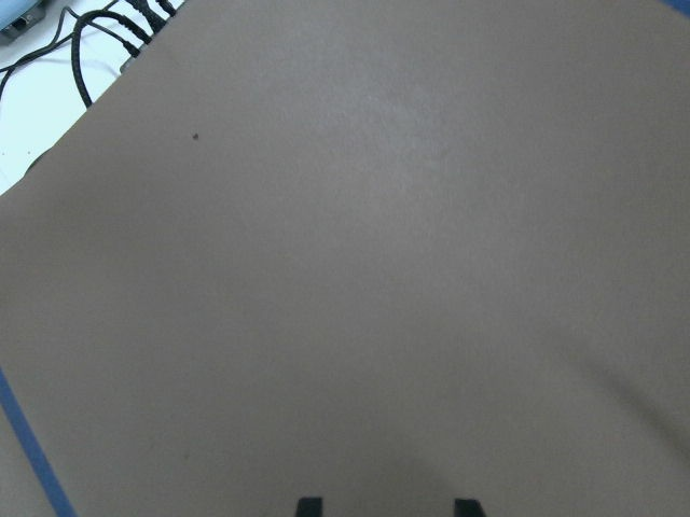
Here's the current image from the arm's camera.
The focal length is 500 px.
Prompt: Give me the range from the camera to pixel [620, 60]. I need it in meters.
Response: about 0.238 m

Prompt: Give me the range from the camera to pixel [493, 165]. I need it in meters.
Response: about 0.244 m

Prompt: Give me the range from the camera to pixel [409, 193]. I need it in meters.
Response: about 0.250 m

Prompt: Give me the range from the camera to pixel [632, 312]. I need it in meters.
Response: about 0.213 m

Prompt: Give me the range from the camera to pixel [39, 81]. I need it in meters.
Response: about 0.491 m

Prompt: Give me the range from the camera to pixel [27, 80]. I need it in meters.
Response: about 0.497 m

